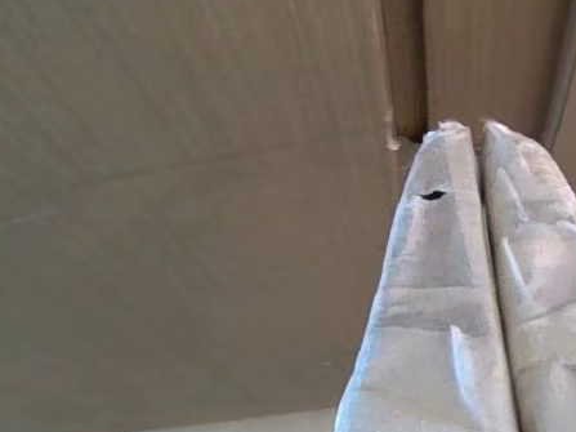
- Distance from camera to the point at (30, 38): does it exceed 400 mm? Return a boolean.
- false
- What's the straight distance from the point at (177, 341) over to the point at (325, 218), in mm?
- 178 mm
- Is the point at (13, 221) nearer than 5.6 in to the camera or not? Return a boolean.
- false
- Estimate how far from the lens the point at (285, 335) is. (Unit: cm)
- 49.1 cm
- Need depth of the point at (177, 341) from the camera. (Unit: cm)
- 48.4 cm
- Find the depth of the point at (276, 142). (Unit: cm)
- 27.9 cm
